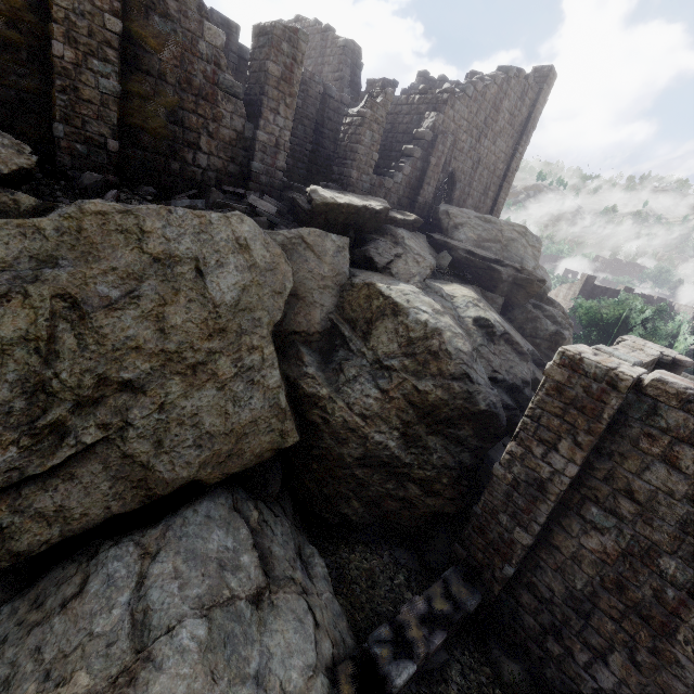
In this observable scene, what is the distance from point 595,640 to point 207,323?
1037 centimetres

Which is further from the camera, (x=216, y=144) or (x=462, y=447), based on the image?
(x=216, y=144)

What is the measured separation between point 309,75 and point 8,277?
55.3ft

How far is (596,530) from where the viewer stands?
22.6ft

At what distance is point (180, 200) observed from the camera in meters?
10.4

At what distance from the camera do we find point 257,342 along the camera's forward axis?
825 centimetres

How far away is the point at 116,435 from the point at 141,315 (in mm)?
2386

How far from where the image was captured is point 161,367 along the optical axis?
720 cm

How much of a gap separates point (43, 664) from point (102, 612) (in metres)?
0.78

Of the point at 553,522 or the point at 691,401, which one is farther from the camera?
the point at 553,522

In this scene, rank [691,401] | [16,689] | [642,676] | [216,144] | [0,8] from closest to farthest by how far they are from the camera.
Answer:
[16,689]
[691,401]
[642,676]
[0,8]
[216,144]

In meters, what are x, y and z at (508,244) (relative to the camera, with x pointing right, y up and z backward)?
(8.93, 5.68, -19.25)

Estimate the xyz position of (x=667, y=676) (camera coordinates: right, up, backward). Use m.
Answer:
(5.69, -5.85, -6.16)

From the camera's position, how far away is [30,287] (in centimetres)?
616

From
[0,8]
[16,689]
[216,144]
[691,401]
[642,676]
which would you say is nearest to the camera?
[16,689]

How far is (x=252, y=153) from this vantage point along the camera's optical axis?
39.7ft

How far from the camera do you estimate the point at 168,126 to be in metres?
10.3

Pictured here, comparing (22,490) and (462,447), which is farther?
(462,447)

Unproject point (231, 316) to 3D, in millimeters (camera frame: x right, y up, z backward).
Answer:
(-2668, 714, -8016)

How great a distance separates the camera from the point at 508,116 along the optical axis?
21.9 m

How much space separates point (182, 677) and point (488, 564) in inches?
264

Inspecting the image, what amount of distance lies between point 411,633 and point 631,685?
4194mm

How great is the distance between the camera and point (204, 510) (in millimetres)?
7520
